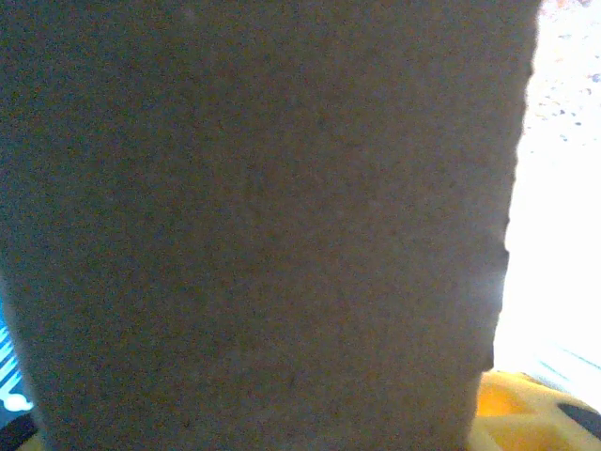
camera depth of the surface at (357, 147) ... 4.8cm
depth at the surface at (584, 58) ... 9.3cm
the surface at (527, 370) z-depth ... 41.8cm
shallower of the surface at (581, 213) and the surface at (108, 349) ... The surface at (108, 349)
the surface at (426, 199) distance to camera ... 5.1cm
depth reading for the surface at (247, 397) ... 4.9cm
